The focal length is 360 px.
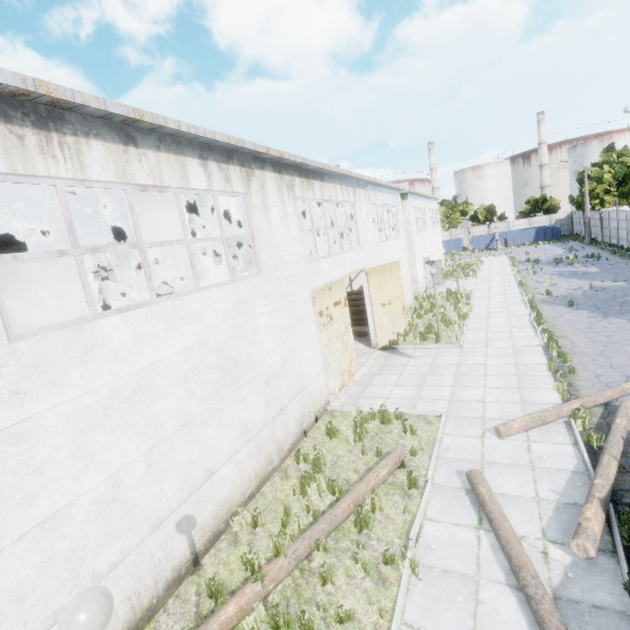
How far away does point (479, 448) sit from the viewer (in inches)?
348

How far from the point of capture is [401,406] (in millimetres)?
11584

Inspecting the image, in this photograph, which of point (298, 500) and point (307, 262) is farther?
point (307, 262)

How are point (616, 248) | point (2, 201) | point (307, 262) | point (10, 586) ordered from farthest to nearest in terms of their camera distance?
point (616, 248) > point (2, 201) > point (307, 262) > point (10, 586)

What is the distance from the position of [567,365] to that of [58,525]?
46.3 feet

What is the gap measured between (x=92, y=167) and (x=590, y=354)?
15612mm

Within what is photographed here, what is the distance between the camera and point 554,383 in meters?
10.7

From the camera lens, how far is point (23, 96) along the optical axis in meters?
4.71

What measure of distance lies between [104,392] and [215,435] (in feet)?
8.70

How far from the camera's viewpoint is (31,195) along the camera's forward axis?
12.2 meters

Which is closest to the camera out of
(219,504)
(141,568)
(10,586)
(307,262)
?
(10,586)

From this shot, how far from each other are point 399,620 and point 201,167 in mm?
8636

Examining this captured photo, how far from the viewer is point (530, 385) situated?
11366mm

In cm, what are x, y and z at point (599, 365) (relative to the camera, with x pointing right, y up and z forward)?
(947, -166, 1186)

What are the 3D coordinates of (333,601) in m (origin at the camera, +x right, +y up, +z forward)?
(0.30, -4.47, 5.85)

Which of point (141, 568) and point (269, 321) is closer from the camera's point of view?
point (141, 568)

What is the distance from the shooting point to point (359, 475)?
868 centimetres

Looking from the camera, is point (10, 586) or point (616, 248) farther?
point (616, 248)

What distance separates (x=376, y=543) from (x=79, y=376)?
5.73 m

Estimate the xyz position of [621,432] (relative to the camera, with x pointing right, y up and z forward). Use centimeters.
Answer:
(678, -258, 795)

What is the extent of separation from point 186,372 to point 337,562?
14.2ft

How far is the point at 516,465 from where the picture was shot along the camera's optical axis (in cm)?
803

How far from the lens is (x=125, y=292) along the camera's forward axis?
23.7 meters
